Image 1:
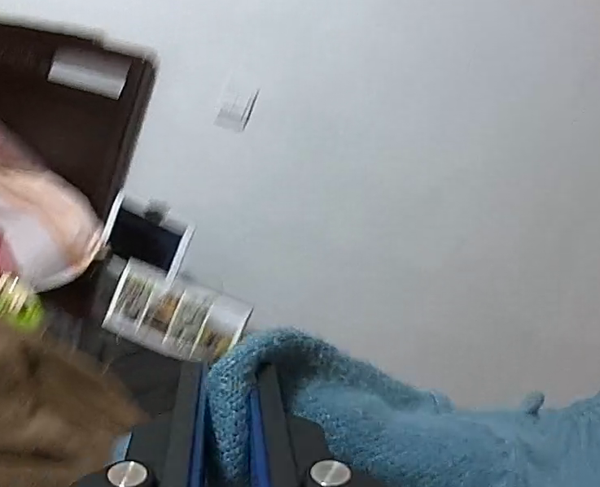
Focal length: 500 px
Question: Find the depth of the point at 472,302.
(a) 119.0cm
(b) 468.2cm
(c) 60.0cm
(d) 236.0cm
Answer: (a)

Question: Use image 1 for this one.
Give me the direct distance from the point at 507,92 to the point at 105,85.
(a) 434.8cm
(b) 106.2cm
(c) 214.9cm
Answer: (b)

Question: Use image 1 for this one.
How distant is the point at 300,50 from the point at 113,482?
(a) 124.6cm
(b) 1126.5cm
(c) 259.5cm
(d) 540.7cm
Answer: (a)

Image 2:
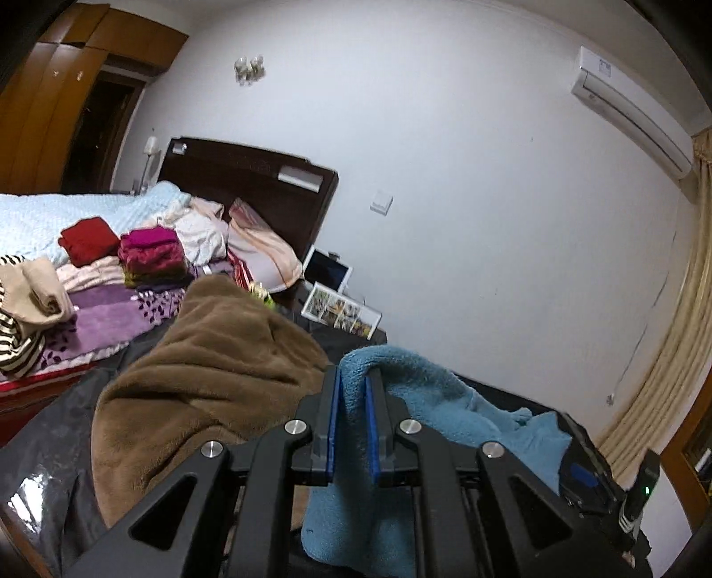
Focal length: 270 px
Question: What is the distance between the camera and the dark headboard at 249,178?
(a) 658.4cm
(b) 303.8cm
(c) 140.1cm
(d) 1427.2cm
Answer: (c)

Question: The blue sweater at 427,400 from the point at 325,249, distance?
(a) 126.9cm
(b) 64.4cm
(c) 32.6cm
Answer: (a)

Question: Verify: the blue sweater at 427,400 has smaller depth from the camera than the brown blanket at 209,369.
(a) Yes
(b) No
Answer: (a)

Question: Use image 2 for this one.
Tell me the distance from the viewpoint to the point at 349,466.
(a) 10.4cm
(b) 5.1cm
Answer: (a)

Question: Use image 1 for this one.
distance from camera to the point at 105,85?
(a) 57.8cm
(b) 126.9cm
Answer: (b)

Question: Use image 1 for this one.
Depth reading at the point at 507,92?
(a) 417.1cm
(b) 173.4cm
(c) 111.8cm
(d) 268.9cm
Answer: (c)

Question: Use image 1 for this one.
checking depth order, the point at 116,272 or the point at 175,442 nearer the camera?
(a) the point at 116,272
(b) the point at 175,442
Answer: (b)

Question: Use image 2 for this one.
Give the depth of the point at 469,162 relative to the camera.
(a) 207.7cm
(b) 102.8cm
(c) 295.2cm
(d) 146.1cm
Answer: (b)

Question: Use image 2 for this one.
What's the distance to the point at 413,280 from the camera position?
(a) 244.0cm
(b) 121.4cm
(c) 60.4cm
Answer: (b)

